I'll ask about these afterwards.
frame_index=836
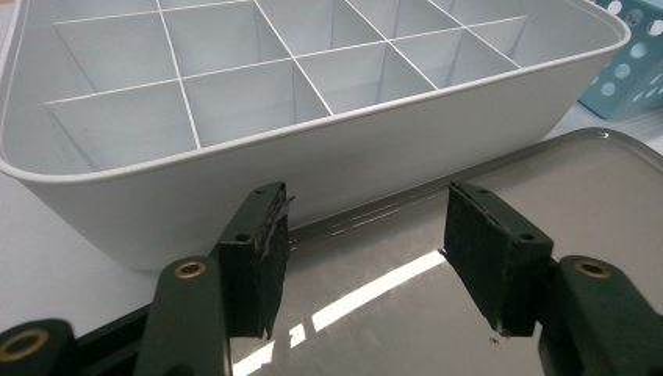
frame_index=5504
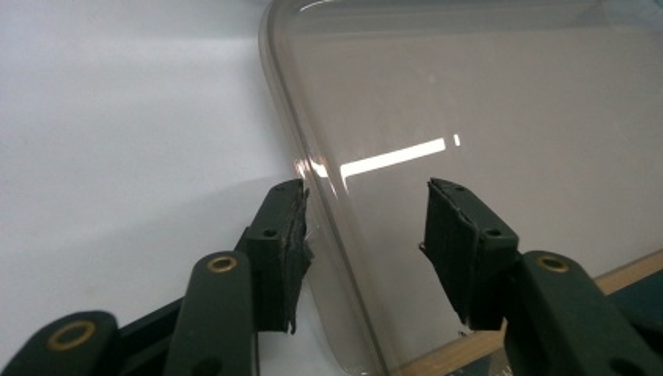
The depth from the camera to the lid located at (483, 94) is 7.0 inches.
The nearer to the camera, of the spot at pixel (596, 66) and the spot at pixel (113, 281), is the spot at pixel (113, 281).
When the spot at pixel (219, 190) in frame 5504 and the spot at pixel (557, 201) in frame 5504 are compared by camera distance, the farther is the spot at pixel (557, 201) in frame 5504.
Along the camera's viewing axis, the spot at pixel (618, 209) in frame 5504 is 7.3 inches out.
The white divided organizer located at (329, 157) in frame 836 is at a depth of 5.6 inches.
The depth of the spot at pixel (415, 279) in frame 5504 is 4.8 inches.
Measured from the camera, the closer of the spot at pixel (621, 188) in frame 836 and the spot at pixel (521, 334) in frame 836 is the spot at pixel (521, 334) in frame 836.
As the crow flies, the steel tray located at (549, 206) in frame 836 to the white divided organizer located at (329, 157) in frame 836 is 5.9 inches.
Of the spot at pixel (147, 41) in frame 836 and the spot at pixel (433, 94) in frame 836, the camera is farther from the spot at pixel (147, 41) in frame 836.
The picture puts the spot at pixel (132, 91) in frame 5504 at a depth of 4.6 inches.
